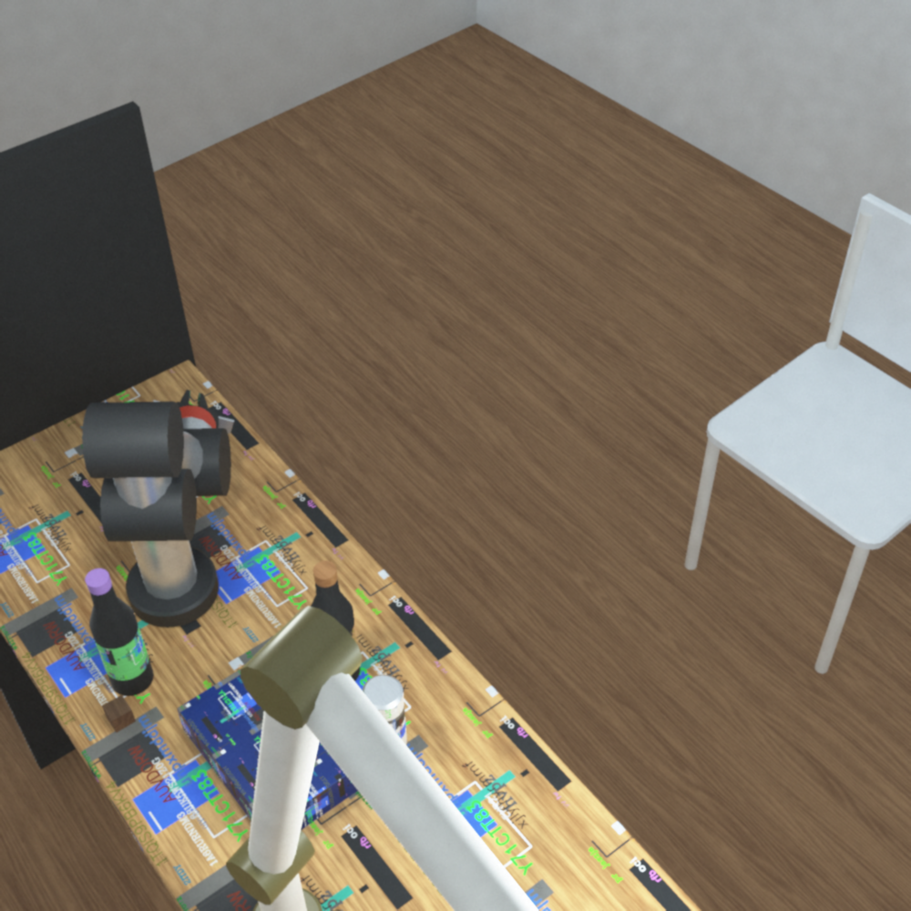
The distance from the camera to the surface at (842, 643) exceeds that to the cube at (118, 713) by 1.13 m.
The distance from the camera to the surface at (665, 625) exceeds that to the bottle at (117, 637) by 1.22 m.
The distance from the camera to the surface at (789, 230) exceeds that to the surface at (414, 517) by 0.74 m.
